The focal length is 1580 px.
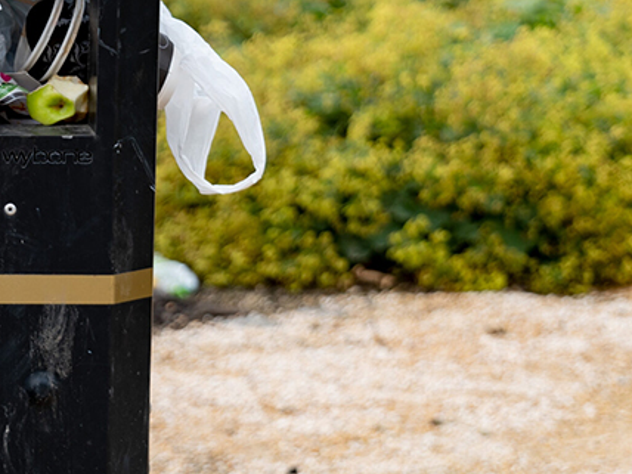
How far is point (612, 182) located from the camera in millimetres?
5334

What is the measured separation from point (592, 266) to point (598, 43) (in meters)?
0.87

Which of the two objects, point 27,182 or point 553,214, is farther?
point 553,214

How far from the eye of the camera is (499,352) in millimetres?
4871

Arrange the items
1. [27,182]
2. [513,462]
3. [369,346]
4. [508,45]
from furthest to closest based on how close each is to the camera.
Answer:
[508,45] > [369,346] > [513,462] > [27,182]

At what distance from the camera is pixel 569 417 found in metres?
4.44

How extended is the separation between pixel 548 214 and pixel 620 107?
18.3 inches

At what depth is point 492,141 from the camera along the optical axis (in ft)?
17.5

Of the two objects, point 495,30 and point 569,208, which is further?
point 495,30

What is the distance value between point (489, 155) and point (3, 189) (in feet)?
11.4

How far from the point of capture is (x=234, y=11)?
6543 millimetres

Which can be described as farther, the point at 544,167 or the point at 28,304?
the point at 544,167

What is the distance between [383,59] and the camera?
557 centimetres

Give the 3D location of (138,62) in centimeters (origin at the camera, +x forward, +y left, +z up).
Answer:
(200, 23, 22)

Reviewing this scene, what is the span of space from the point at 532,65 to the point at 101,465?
3841 mm

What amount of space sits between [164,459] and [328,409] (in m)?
0.55

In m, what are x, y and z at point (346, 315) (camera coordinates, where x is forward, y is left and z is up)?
(5.17, -0.10, -0.25)

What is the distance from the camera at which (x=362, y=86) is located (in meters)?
5.59

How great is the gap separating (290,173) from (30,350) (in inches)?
130

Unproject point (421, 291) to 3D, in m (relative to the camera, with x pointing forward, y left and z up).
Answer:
(5.39, -0.35, -0.18)

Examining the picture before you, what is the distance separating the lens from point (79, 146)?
6.53 feet

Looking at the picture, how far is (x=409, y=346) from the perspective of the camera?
491 centimetres

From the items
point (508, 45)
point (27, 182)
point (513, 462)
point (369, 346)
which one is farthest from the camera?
point (508, 45)
